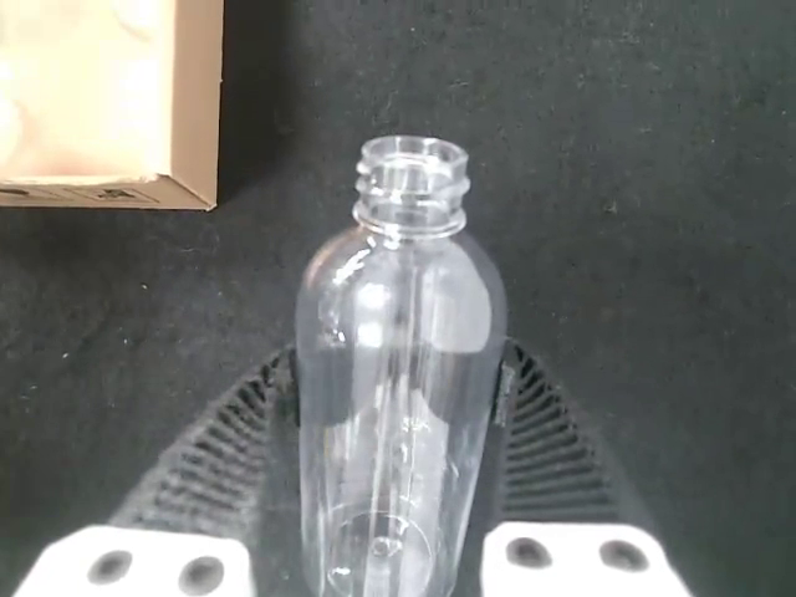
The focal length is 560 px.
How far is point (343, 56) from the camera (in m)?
0.223
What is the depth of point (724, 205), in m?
0.220
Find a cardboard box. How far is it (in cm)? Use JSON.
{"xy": [112, 81], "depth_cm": 22.2}
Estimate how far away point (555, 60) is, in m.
0.222
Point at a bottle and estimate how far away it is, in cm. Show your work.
Pixel: (402, 310)
Edge pixels: (297, 366), (498, 366)
Span in the image = 498 − 297 = 201 px
Physical span ≈ 4.4 cm
Distance = focal length × physical span / span in the image = 560 × 4.4 / 201 = 12.3 cm
